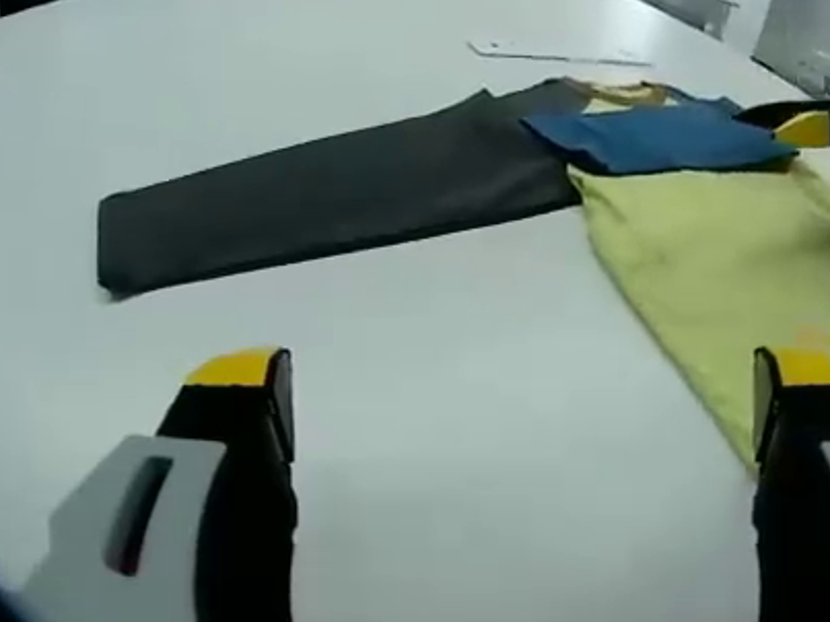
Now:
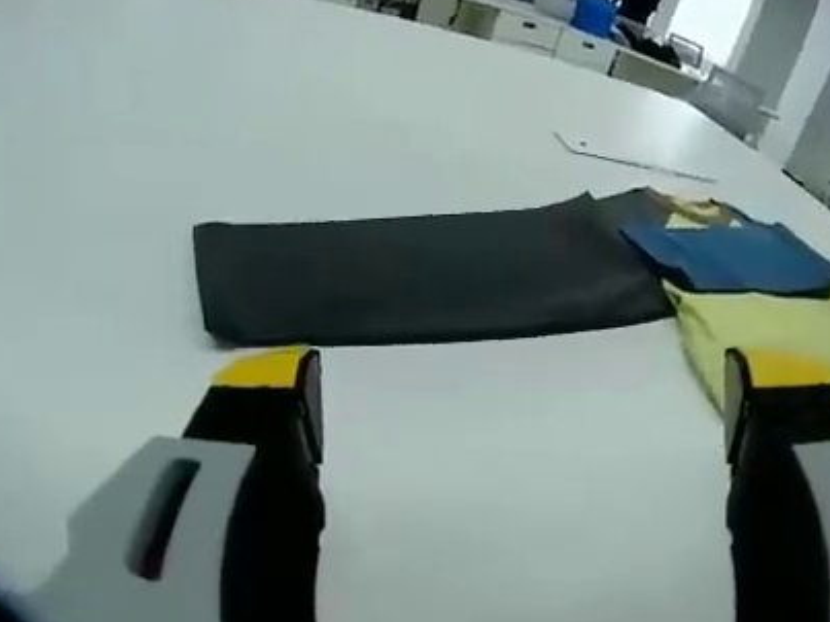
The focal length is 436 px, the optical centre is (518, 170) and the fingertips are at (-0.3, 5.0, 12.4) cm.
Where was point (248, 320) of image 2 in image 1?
[139, 270]
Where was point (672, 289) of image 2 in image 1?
[577, 173]
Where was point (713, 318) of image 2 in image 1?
[622, 198]
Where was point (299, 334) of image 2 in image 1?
[180, 273]
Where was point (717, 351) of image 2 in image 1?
[626, 237]
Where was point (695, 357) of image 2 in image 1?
[598, 242]
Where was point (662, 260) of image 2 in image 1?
[565, 145]
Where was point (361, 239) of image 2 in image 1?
[246, 177]
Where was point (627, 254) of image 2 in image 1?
[529, 144]
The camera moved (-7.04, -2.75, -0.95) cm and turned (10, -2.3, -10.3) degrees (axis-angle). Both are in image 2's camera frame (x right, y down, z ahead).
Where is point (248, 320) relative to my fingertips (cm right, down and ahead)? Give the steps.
In image 1: (139, 270)
Lens distortion: too large to triangulate
Depth ≈ 16.9 cm
Right of the camera ≈ -12.9 cm
Down from the camera ≈ 7.1 cm
Offset = (right, down, depth) - fingertips = (-12.9, 7.1, 16.9) - (-0.3, 5.0, 12.4) = (-12.6, 2.1, 4.5) cm
Between the fingers? no
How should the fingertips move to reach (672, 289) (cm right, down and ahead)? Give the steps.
In image 1: (577, 173)
Lens distortion: too large to triangulate
Depth ≈ 31.9 cm
Right of the camera ≈ 12.1 cm
Down from the camera ≈ 9.3 cm
Offset = (right, down, depth) - fingertips = (12.1, 9.3, 31.9) - (-0.3, 5.0, 12.4) = (12.4, 4.3, 19.5) cm
Between the fingers? no
